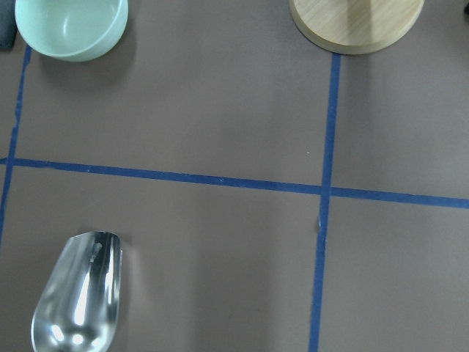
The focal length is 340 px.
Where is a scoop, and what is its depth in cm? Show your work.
Position in the image: (77, 309)
Edges: (44, 290), (119, 294)
Apparent size = √((119 − 44)² + (294 − 290)²) = 75 px
True size ≈ 8.7 cm
Depth = focal length × true size ÷ apparent size = 340 × 8.7 ÷ 75 = 39.4 cm
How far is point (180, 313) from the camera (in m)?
0.394
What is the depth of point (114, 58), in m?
0.434
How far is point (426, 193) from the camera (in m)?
0.368
